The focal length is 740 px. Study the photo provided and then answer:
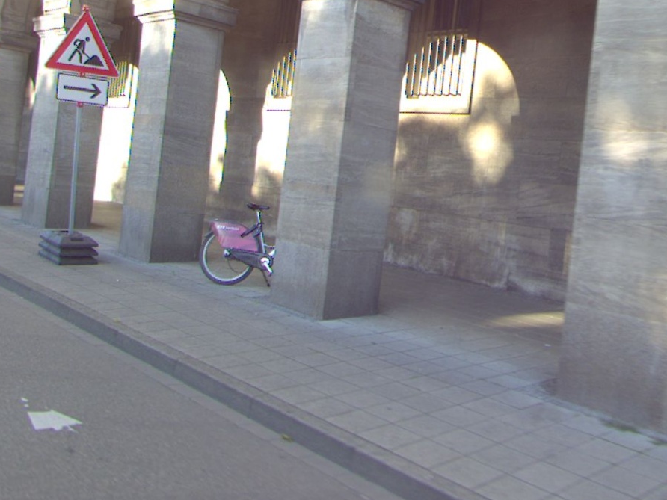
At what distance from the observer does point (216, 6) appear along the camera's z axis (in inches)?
390

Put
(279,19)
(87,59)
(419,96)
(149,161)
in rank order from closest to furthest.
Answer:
(87,59), (149,161), (419,96), (279,19)

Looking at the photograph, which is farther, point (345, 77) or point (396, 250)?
point (396, 250)

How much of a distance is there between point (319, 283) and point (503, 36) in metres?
4.73

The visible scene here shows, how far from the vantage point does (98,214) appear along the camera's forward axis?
1595 centimetres

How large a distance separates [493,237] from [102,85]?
17.4ft

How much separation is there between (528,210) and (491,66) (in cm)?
208

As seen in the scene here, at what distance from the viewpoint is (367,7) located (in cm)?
707

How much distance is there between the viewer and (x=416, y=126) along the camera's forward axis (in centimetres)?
1114

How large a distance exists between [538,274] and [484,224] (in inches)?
44.0

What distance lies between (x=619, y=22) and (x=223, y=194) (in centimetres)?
1133

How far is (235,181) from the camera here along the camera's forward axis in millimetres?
15139

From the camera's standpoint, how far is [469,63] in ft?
33.9

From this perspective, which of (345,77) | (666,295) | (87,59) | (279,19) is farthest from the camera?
(279,19)

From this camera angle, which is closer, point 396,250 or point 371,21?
point 371,21

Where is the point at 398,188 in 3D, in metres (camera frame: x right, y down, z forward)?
(1.03, -0.91, 11.42)

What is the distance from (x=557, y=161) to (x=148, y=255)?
17.7ft

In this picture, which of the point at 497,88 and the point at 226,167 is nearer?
the point at 497,88

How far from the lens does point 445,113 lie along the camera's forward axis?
10.6 meters

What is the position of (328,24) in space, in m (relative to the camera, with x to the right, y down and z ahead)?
(-0.04, -2.16, 7.32)

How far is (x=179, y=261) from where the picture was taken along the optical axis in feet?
33.7

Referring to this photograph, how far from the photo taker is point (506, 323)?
300 inches

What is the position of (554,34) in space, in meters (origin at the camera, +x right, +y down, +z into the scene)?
(2.88, -2.71, 9.20)
